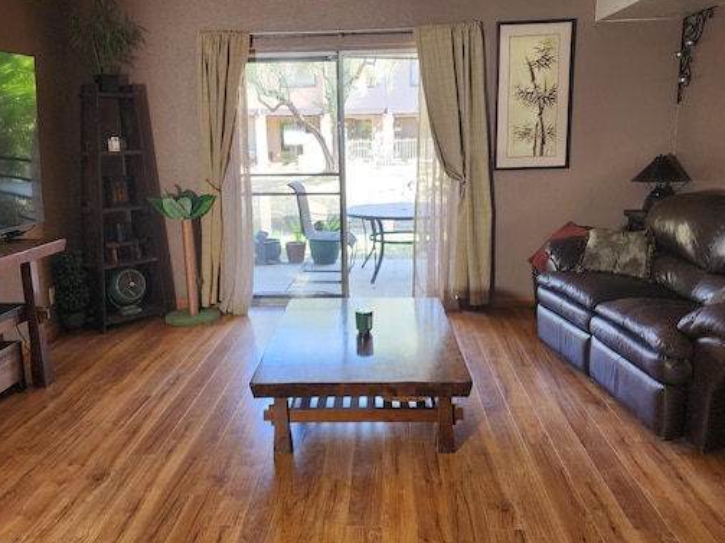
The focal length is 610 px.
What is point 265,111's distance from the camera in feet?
16.0

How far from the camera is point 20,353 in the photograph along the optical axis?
11.5 ft

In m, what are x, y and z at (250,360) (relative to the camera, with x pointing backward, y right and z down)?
(-4.00, -0.74, 0.58)

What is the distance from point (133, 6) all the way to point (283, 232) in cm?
213

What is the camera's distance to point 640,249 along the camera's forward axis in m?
3.90

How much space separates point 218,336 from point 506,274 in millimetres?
2351

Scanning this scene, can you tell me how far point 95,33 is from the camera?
14.5ft

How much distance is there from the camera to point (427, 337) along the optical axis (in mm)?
3101

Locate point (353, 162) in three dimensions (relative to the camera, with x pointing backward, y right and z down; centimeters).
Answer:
(-499, -7, -91)

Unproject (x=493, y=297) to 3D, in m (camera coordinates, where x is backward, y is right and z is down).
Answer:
(-5.05, 1.09, 0.21)

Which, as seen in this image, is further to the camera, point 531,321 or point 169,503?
point 531,321

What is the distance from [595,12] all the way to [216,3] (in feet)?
9.49

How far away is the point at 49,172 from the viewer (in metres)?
4.51

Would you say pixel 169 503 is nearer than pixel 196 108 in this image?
Yes

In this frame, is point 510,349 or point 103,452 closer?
point 103,452

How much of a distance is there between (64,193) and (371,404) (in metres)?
3.22

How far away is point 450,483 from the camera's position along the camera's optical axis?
2.56m

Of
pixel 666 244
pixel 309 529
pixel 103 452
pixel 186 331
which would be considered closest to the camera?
pixel 309 529

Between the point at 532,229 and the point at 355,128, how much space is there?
1657 millimetres

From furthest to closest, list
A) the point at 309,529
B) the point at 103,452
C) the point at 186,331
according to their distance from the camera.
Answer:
the point at 186,331, the point at 103,452, the point at 309,529

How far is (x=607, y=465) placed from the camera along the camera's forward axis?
106 inches

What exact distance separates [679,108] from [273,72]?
10.4 feet

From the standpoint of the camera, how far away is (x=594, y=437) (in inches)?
115
